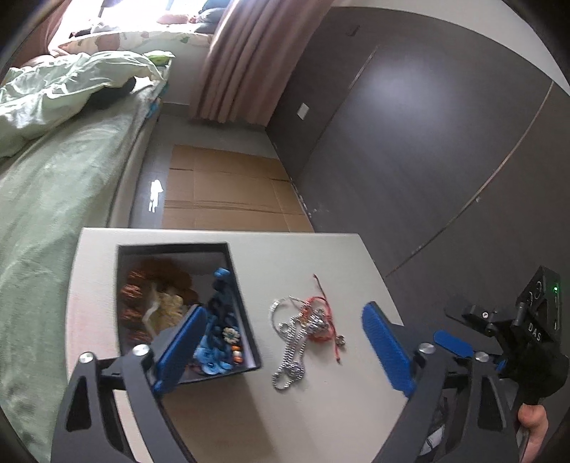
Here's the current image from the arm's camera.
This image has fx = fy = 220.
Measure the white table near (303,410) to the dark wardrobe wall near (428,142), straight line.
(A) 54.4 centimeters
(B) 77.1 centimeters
B
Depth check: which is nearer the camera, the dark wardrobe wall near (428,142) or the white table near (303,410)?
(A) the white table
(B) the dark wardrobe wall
A
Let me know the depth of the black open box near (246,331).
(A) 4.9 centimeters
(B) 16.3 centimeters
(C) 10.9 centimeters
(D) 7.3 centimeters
B
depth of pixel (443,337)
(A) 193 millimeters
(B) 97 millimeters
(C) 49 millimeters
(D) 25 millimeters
A
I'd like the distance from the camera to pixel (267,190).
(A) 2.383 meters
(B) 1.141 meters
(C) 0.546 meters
B
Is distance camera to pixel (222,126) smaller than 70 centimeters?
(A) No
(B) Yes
A
